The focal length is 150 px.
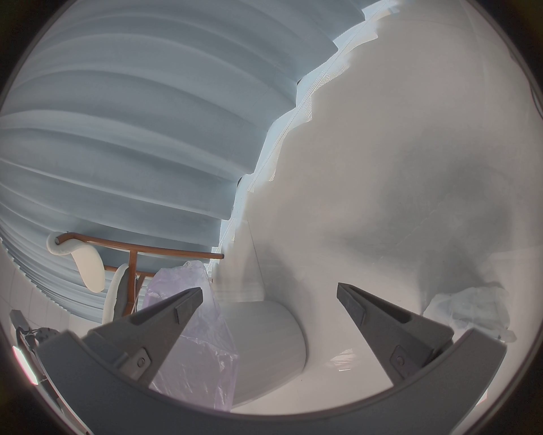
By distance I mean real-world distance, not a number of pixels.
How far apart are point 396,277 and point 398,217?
7.5cm

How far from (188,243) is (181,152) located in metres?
0.40

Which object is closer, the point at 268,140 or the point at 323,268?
the point at 323,268

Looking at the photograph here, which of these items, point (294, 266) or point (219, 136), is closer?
point (294, 266)

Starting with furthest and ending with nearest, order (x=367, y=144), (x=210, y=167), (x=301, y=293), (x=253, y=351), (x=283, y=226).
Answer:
(x=210, y=167), (x=283, y=226), (x=301, y=293), (x=367, y=144), (x=253, y=351)

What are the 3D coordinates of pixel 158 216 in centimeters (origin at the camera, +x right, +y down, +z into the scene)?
(-46.9, -0.7, 51.7)

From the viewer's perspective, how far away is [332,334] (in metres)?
0.18

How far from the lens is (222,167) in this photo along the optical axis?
0.45 metres

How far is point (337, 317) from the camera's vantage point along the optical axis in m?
0.18

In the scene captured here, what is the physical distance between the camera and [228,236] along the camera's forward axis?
638 mm

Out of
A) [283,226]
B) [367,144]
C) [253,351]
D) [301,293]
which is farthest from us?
[283,226]

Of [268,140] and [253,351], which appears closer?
[253,351]

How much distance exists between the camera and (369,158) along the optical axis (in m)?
0.20

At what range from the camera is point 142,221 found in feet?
1.57

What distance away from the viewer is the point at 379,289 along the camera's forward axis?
14.7 cm

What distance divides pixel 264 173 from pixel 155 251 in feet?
1.73

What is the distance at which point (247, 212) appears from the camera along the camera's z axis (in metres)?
0.53

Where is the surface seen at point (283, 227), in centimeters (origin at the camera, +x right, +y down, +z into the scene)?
(2.8, 2.2, 34.1)

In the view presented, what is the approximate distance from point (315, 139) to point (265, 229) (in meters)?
0.26

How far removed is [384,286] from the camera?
0.467 feet

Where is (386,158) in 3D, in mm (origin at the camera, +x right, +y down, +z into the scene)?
(170, -88, 172)

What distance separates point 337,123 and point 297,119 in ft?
0.57

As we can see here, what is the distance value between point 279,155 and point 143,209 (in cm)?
57.0
